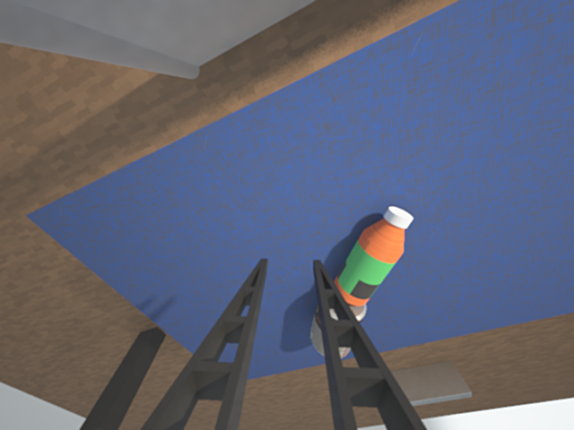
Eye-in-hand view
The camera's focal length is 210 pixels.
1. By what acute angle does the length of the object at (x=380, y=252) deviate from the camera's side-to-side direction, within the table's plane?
74 degrees.
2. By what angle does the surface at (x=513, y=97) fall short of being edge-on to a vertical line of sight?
90 degrees.
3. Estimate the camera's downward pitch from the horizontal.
60 degrees.
